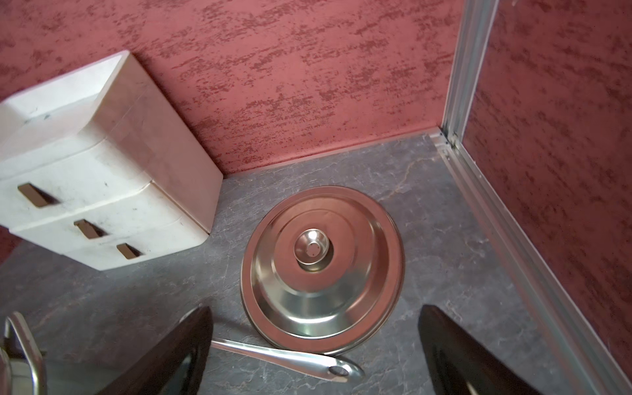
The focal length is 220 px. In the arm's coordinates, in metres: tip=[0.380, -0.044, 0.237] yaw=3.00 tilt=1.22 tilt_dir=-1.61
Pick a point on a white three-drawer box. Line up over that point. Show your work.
White three-drawer box: at (110, 178)
Going straight down, the gripper lands at: (366, 376)
Error right in the picture: about -0.305 m
Error up in the picture: about 0.194 m
Picture right, in the arm's axes = (cos(yaw), sin(yaw)) = (cos(3.00), sin(3.00)) = (-0.990, 0.141)
Picture up, in the arm's axes = (-sin(yaw), cos(yaw)) = (-0.141, -0.990)
Move = error right * picture right + error up * picture up = -0.305 * (-0.990, 0.141) + 0.194 * (-0.141, -0.990) = (0.275, -0.235) m
Target = tip + move = (0.380, -0.044) + (0.275, -0.235) = (0.655, -0.279) m
Distance to move = sqrt(0.275^2 + (-0.235)^2) = 0.362 m
Lined up before the move (within 0.02 m)? 0.362 >= 0.02, so no
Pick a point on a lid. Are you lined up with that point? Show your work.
Lid: at (323, 266)
Going straight down, the gripper lands at: (366, 376)
Error right in the picture: about -0.042 m
Error up in the picture: about 0.119 m
Picture right, in the arm's axes = (cos(yaw), sin(yaw)) = (cos(3.00), sin(3.00)) = (-0.990, 0.141)
Picture up, in the arm's axes = (-sin(yaw), cos(yaw)) = (-0.141, -0.990)
Move = error right * picture right + error up * picture up = -0.042 * (-0.990, 0.141) + 0.119 * (-0.141, -0.990) = (0.025, -0.124) m
Target = tip + move = (0.380, -0.044) + (0.025, -0.124) = (0.405, -0.168) m
Distance to move = sqrt(0.025^2 + (-0.124)^2) = 0.126 m
Lined up (within 0.02 m)? 0.126 >= 0.02, so no
